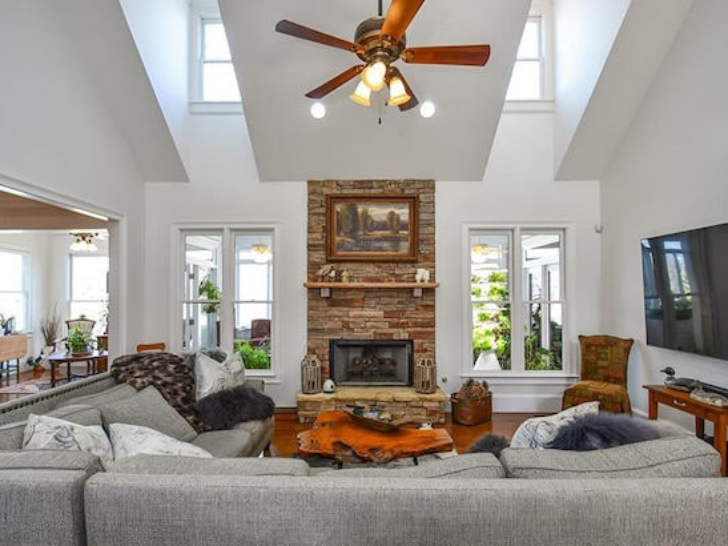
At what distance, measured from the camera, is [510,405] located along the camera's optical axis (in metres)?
4.91

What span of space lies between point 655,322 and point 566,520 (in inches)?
129

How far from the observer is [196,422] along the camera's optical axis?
297 centimetres

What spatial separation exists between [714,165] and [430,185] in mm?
2618

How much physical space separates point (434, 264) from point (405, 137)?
1.47m

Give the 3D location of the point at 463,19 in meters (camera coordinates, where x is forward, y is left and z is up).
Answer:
(3.80, -0.91, 2.29)

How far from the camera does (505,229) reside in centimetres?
505

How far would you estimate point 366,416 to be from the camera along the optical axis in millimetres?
3385

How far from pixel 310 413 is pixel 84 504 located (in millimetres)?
3260

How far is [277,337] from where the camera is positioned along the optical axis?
16.5 feet

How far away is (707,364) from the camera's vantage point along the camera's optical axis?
3369 millimetres

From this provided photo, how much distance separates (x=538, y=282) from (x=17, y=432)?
4.89 m

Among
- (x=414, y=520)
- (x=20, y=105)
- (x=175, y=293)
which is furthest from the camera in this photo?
(x=175, y=293)

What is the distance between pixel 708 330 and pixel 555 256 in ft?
6.73

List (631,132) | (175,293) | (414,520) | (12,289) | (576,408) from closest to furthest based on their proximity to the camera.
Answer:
(414,520)
(576,408)
(631,132)
(175,293)
(12,289)

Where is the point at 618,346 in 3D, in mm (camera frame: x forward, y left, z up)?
(4327, -2645, -768)

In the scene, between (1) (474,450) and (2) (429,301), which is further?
(2) (429,301)

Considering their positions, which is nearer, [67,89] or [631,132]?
[67,89]

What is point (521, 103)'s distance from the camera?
16.2 feet

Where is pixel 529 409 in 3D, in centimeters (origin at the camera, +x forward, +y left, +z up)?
(490, -194, -160)

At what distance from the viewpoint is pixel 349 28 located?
3923 mm

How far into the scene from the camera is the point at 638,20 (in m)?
3.52

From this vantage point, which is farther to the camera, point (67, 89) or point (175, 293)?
point (175, 293)
